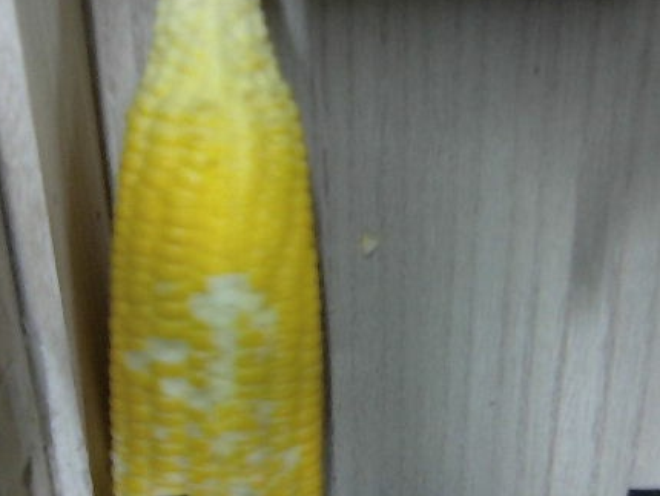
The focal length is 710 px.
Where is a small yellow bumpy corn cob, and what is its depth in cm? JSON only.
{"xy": [215, 289], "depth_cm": 18.9}
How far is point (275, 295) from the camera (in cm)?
19.6
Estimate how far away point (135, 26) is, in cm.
20.3
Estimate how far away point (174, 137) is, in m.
0.19
